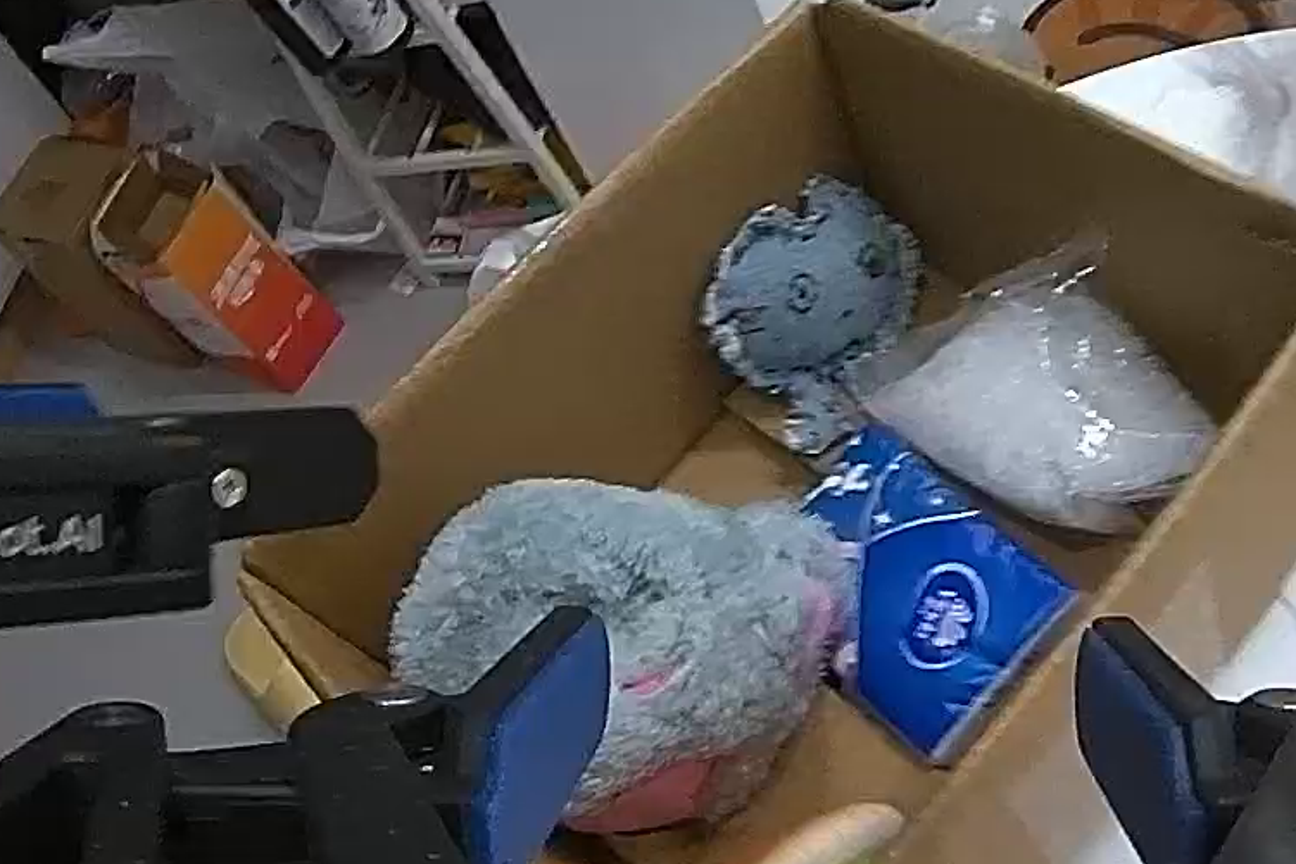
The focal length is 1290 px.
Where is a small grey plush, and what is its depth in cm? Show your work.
Position in the image: (805, 295)
Edge pixels: (756, 392), (870, 195)
Apparent size = sqrt((870 - 756)**2 + (392 - 195)**2) = 228 px
True size ~ 6.3 cm
Depth = focal length * true size / apparent size = 1290 * 6.3 / 228 = 35.6 cm
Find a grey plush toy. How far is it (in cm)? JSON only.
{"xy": [632, 588], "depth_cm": 26.6}
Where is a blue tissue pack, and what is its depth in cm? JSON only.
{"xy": [943, 606], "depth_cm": 29.2}
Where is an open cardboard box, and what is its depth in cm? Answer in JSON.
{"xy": [1167, 192], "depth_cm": 27.4}
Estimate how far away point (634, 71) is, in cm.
116.1
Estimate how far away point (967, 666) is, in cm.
28.5
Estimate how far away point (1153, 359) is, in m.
0.308
